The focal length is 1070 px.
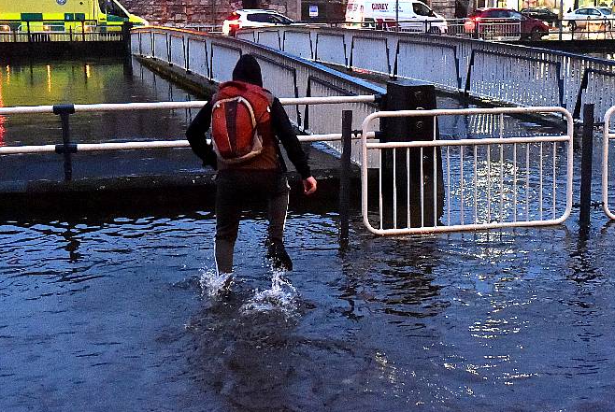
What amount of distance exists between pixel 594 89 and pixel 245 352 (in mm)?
11127

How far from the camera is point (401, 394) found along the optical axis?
5316mm

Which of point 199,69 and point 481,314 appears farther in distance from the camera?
point 199,69

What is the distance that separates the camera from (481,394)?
529 cm

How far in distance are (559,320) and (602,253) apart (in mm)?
1945

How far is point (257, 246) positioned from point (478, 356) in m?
3.09

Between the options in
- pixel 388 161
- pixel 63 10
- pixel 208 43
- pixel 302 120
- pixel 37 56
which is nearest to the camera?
pixel 388 161

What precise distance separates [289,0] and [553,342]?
178ft

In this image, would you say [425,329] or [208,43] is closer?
[425,329]

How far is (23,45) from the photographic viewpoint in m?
36.4

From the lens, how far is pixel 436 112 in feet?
28.0

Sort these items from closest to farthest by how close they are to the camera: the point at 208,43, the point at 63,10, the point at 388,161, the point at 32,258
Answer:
the point at 32,258 < the point at 388,161 < the point at 208,43 < the point at 63,10

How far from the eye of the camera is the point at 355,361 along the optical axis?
19.1ft

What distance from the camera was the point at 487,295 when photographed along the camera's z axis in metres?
7.10

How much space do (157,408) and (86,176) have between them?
5704mm

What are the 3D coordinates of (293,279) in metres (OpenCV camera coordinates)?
(-0.10, 0.52, 7.53)

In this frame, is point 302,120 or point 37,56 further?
point 37,56

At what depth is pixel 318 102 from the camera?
9.21 m

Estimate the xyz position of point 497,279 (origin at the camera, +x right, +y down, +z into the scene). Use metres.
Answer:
(1.34, 0.52, 7.52)

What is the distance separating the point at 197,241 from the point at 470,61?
12.1m

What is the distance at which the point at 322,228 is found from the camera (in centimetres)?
935

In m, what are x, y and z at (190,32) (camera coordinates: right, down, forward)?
(-2.72, -4.03, 24.93)

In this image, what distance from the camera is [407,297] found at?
23.2 feet
